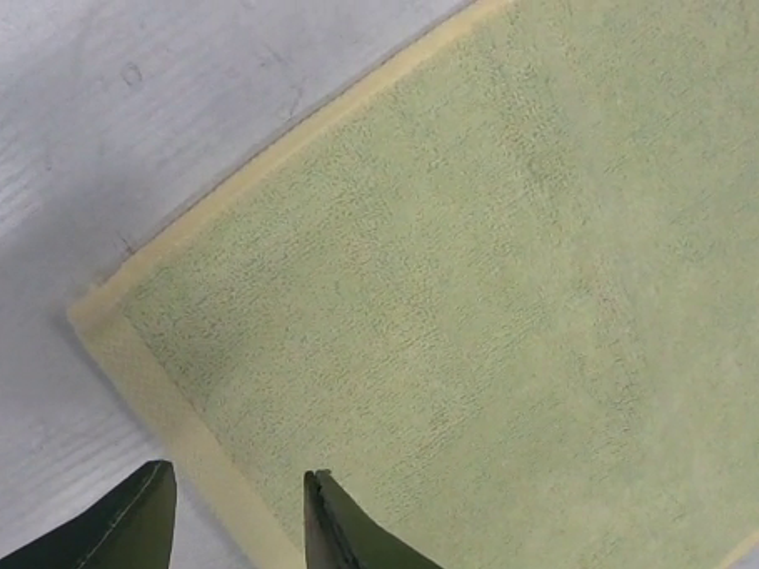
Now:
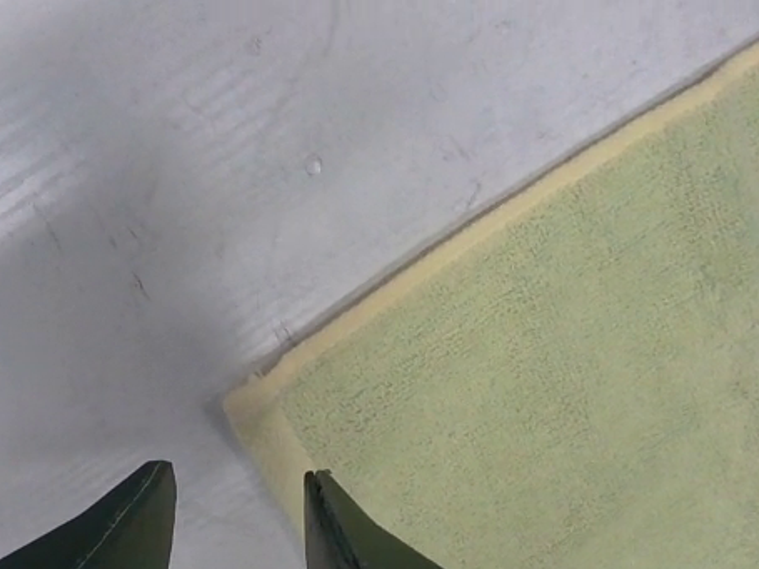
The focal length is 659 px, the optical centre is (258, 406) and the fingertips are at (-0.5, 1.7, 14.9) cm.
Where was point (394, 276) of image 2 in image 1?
[224, 181]
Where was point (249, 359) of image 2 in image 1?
[89, 270]
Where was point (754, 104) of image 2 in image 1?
[556, 4]
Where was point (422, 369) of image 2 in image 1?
[263, 273]
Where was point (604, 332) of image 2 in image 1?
[441, 232]
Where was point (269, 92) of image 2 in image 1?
[78, 2]
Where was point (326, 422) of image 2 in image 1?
[173, 330]
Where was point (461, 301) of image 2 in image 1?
[293, 204]
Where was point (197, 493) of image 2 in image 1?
[58, 410]
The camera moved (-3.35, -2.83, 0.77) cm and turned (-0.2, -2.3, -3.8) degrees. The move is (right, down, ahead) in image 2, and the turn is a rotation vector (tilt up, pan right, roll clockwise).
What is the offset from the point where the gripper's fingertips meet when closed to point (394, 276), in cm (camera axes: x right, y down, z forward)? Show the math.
Same point in image 1: (224, 181)
Lens distortion: small
Corrected for the turn = (224, 181) rotated by (0.2, 2.3, 3.8) degrees = (266, 178)
Parallax in x = 266 - 394 = -128 px
Pixels from centre = 266 - 258 = 8 px
Depth = (focal length · move right - pixels from centre · move ahead) / parallax = (659 · (-3.35) - 8 · 0.77) / (-128) = (-2207.65 - 6.16) / (-128) = -2213.81 / (-128) = 17.3 cm
Right of the camera = (x - centre x) · depth / focal length = (394 - 258) · 17.3 / 659 = 3.6 cm
Down from the camera = (y - centre y) · depth / focal length = (276 - 406) · 17.3 / 659 = -3.4 cm
Offset = (right, down, depth) - fingertips = (3.6, -3.4, 17.3) - (-0.5, 1.7, 14.9) = (4.1, -5.1, 2.4) cm
Between the fingers? no
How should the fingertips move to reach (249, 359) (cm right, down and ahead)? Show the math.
Same point in image 1: (89, 270)
Lens distortion: small
Corrected for the turn = (89, 270) rotated by (0.2, 2.3, 3.8) degrees = (126, 259)
Parallax in x = 126 - 249 = -123 px
Pixels from centre = 126 - 258 = -132 px
Depth = (focal length · move right - pixels from centre · move ahead) / parallax = (659 · (-3.35) - (-132) · 0.77) / (-123) = (-2207.65 - (-101.64)) / (-123) = -2106.01 / (-123) = 17.1 cm
Right of the camera = (x - centre x) · depth / focal length = (249 - 258) · 17.1 / 659 = -0.2 cm
Down from the camera = (y - centre y) · depth / focal length = (359 - 406) · 17.1 / 659 = -1.2 cm
Offset = (right, down, depth) - fingertips = (-0.2, -1.2, 17.1) - (-0.5, 1.7, 14.9) = (0.3, -2.9, 2.2) cm
Between the fingers? no
